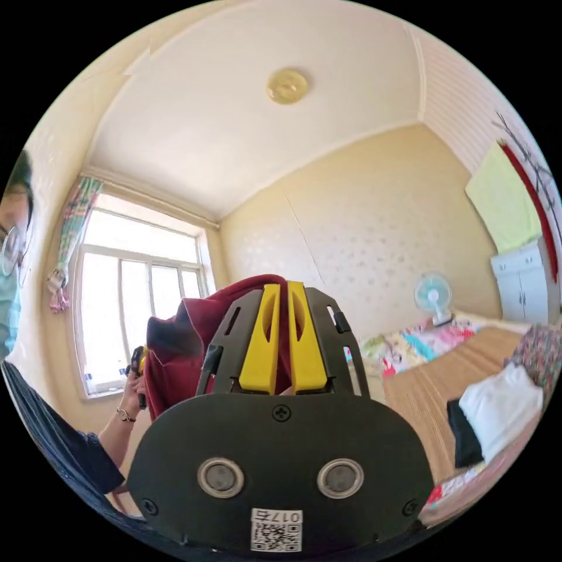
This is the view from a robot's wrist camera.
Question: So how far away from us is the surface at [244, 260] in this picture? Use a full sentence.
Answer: The surface at [244, 260] lies at roughly 3.39 meters from the camera.

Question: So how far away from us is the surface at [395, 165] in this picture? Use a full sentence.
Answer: The surface at [395, 165] lies at roughly 2.04 meters from the camera.

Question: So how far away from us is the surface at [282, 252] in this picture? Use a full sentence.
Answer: The surface at [282, 252] lies at roughly 3.00 meters from the camera.

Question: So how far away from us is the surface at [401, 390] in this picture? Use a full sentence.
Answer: The surface at [401, 390] lies at roughly 0.87 meters from the camera.

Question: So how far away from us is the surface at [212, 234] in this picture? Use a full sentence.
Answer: The surface at [212, 234] lies at roughly 3.72 meters from the camera.

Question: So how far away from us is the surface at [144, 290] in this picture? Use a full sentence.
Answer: The surface at [144, 290] lies at roughly 2.18 meters from the camera.

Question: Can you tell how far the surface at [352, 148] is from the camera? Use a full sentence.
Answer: Seen from the camera, the surface at [352, 148] lies at a depth of 2.42 meters.

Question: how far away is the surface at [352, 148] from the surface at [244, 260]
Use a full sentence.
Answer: The actual distance between the surface at [244, 260] and the surface at [352, 148] is close to 3.32 meters.

